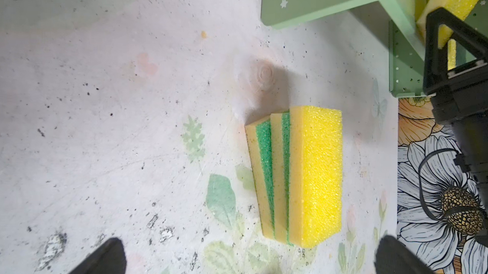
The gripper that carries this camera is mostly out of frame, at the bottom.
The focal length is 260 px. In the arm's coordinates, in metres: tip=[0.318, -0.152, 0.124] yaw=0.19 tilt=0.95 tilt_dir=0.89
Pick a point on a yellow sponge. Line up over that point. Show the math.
Yellow sponge: pixel (316, 136)
Where the gripper would land: (123, 200)
Error right in the picture ≈ 0.144 m
Error up in the picture ≈ 0.039 m
Picture right, in the arm's axes = (cos(yaw), sin(yaw)) = (cos(0.19), sin(0.19)) = (0.982, 0.189)
Picture up, in the arm's axes = (-sin(yaw), cos(yaw)) = (-0.189, 0.982)
Move = error right × picture right + error up × picture up = 0.144 × (0.982, 0.189) + 0.039 × (-0.189, 0.982) = (0.134, 0.066) m
New position = tip + move = (0.318, -0.152) + (0.134, 0.066) = (0.452, -0.086) m
Length of the move = √(0.134² + 0.066²) = 0.149 m
Already lined up (within 0.02 m)? 0.149 ≥ 0.02, so no
